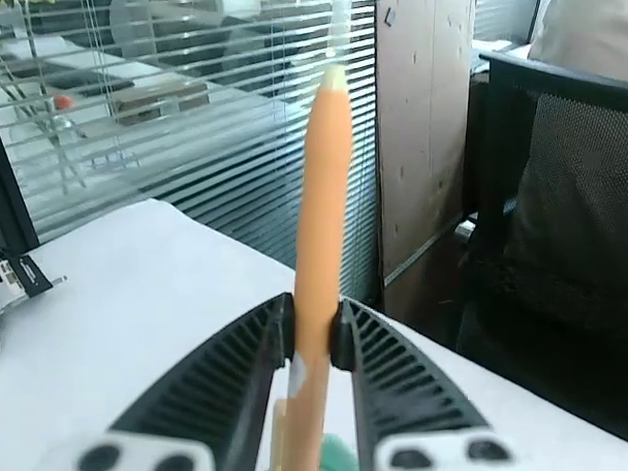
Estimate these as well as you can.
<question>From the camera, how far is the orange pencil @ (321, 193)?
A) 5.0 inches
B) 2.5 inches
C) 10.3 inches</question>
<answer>A) 5.0 inches</answer>
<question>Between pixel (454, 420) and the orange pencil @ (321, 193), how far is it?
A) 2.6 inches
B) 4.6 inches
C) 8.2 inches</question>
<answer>A) 2.6 inches</answer>
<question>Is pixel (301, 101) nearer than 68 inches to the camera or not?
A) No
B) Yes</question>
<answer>B) Yes</answer>
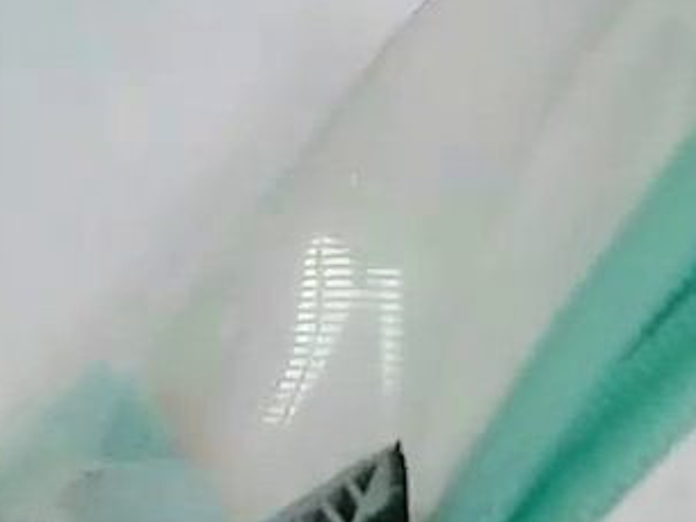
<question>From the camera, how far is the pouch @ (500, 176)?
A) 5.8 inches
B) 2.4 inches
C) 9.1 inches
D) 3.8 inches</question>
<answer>C) 9.1 inches</answer>
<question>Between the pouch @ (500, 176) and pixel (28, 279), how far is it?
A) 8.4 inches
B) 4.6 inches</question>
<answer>B) 4.6 inches</answer>
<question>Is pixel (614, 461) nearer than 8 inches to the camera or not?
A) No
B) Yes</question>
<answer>B) Yes</answer>
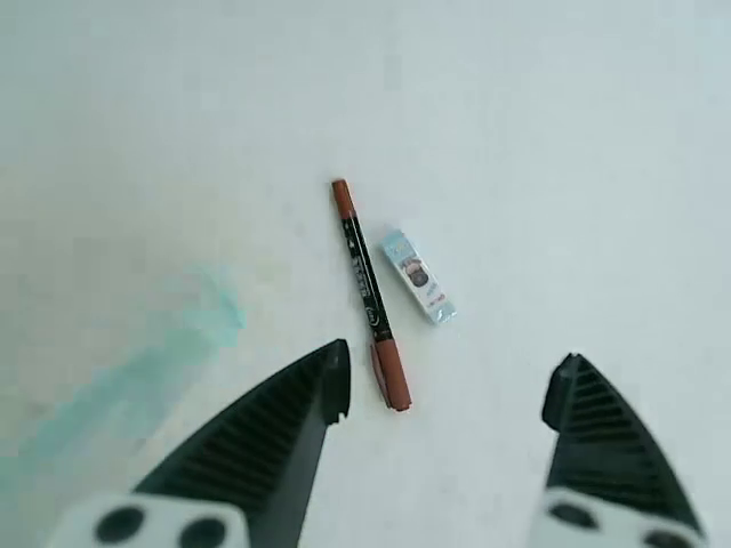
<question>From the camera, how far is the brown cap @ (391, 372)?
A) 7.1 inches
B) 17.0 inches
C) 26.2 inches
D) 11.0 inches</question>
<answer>D) 11.0 inches</answer>
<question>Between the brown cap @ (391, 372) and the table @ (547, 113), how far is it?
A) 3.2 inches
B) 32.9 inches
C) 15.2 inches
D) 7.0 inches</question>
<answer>D) 7.0 inches</answer>
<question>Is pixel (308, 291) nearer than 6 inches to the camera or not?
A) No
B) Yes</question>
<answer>A) No</answer>
